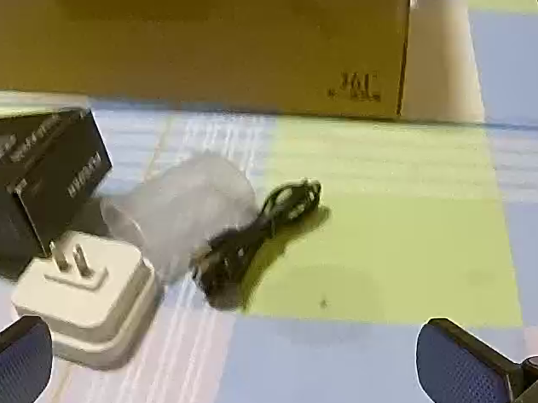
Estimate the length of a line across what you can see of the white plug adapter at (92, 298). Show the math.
True size ~ 6.4 cm
Opposite edges: (32, 260), (142, 329)
Apparent size = sqrt((142 - 32)**2 + (329 - 260)**2) = 130 px
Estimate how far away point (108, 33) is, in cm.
41.6
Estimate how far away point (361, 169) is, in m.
0.384
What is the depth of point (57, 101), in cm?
46.3
